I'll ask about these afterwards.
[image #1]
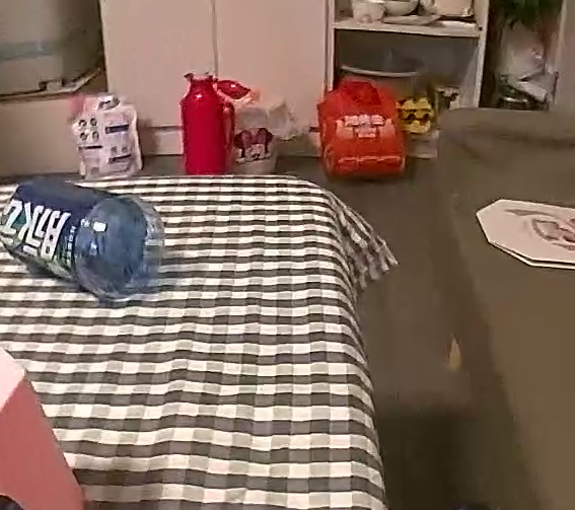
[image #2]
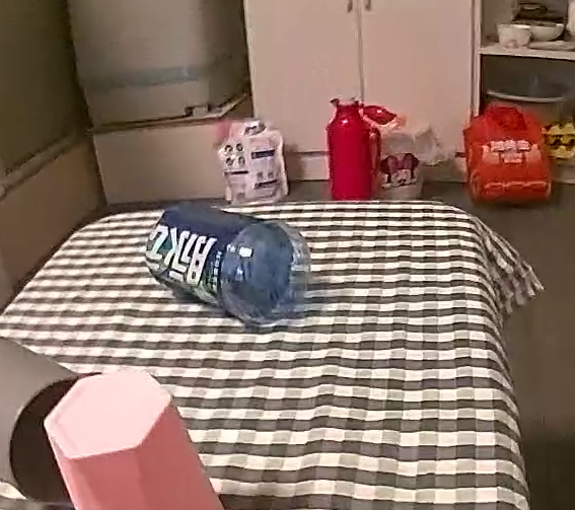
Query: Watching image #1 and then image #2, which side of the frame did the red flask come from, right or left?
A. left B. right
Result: A
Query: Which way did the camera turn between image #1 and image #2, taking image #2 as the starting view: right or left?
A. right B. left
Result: A
